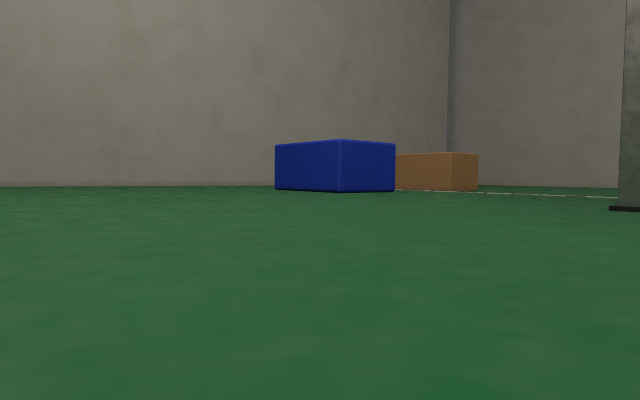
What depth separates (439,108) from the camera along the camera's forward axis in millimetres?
6478

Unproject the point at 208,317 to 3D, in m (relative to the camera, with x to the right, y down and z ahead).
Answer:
(-0.074, 0.078, 0.296)

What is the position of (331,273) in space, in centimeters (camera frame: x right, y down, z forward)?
(1.1, 7.2, 43.6)

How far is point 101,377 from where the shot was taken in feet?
0.679

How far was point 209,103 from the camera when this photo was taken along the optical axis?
4.251 meters

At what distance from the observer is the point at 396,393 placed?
0.194 metres

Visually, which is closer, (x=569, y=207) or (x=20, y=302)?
(x=20, y=302)

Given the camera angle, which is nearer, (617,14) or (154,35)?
(154,35)

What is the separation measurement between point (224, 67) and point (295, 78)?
2.782ft

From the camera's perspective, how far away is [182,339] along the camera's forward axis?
0.256 metres

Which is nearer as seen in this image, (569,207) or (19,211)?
(19,211)

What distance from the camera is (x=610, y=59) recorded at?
5359mm

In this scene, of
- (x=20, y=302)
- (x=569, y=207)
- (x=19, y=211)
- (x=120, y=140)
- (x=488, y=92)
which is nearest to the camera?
(x=20, y=302)

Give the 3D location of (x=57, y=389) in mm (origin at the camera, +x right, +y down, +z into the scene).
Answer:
(-115, 83, 195)

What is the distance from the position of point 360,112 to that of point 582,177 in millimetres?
2929

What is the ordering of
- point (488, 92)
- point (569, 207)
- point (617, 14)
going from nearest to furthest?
point (569, 207) → point (617, 14) → point (488, 92)

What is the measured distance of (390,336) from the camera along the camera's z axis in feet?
0.867

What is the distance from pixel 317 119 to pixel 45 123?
2.678 m

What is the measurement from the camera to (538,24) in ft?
19.722

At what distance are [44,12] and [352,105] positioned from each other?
3.215 meters

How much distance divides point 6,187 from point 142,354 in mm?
3515

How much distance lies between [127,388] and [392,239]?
52.2 centimetres

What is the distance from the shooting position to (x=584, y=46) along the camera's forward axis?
18.300 ft
